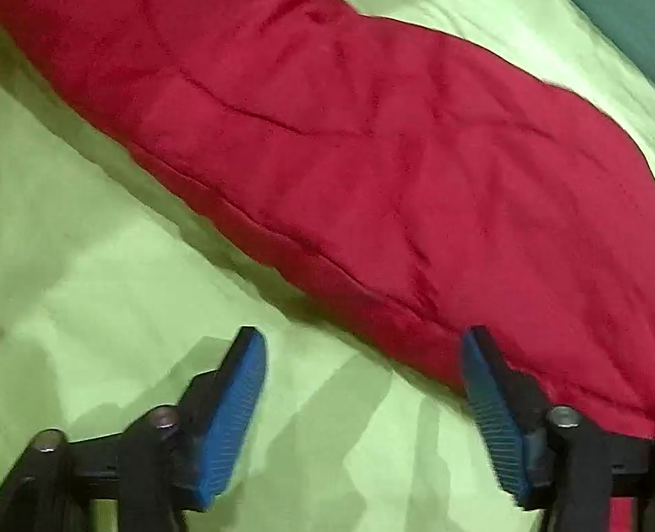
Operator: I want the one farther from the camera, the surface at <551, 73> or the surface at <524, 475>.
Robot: the surface at <551, 73>
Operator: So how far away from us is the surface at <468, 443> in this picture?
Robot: ~11.5 centimeters
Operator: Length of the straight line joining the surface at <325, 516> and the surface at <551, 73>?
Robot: ~27.2 centimeters
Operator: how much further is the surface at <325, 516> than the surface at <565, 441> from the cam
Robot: ~2.7 centimeters
